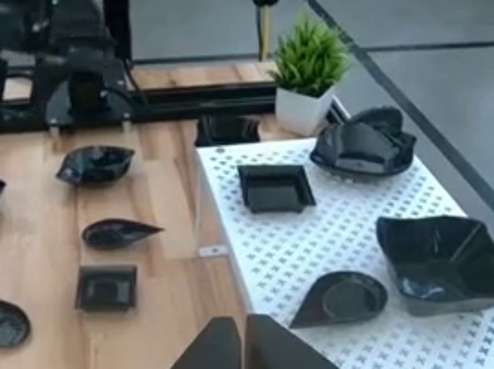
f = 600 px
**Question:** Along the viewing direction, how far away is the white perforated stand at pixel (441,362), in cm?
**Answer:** 40.6 centimeters

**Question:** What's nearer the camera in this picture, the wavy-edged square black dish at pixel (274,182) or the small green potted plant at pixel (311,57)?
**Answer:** The wavy-edged square black dish

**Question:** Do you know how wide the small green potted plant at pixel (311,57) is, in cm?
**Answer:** 9.2 centimeters

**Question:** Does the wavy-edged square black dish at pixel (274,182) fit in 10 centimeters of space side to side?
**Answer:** Yes

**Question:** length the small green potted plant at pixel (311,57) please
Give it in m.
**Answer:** 0.148 meters

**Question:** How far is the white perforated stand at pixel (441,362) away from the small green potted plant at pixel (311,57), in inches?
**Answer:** 20.5 inches

